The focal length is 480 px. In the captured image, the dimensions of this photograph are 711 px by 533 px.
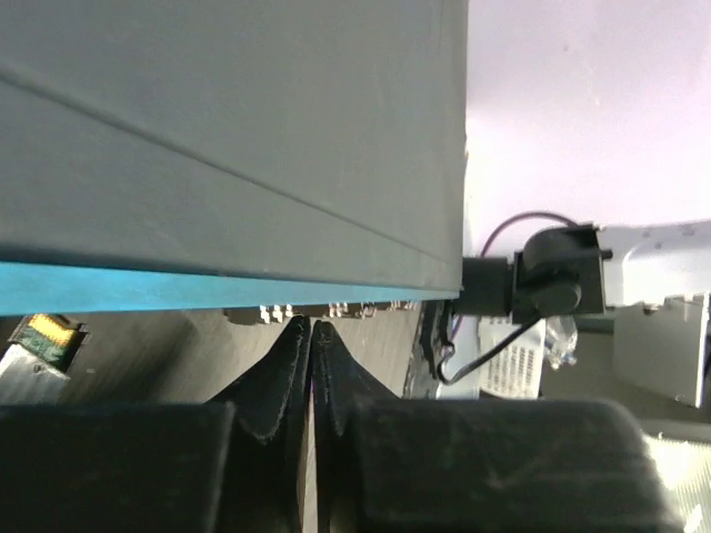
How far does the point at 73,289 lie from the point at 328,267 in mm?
76

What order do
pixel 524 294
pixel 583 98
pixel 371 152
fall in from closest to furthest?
1. pixel 371 152
2. pixel 524 294
3. pixel 583 98

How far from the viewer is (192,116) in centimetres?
6.9

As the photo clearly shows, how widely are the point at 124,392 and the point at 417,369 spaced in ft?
1.092

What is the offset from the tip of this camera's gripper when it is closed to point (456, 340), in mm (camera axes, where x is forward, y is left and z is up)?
(411, -128, -66)

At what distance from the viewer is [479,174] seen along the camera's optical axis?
789mm

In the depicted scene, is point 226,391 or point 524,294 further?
point 524,294

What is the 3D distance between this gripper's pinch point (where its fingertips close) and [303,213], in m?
0.053

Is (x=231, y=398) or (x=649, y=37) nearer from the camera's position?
(x=231, y=398)

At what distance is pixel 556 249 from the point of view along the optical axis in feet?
1.513

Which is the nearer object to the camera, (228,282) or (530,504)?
(530,504)

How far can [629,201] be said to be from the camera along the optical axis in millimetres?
767

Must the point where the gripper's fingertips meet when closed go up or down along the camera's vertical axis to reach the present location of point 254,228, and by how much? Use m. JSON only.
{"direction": "up", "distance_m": 0.026}

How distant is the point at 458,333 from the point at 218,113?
20.87 inches

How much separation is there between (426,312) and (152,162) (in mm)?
399

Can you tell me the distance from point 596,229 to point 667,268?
0.069 meters

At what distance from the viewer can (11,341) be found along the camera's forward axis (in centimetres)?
7.6

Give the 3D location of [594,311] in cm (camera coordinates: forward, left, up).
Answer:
(44.2, -21.2, -4.0)

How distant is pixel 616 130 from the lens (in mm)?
695

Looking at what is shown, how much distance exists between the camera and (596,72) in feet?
2.119

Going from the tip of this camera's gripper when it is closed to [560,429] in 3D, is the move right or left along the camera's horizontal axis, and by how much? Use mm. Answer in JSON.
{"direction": "right", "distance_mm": 28}

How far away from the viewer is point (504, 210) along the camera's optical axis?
82.8 centimetres

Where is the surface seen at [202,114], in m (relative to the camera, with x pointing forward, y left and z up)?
(0.072, 0.023, 0.023)

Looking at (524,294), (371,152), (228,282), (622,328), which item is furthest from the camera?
(622,328)

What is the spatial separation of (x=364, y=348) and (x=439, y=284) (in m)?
0.059

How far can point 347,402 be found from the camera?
80 mm

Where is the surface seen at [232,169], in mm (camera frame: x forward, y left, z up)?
(80, 21, 16)
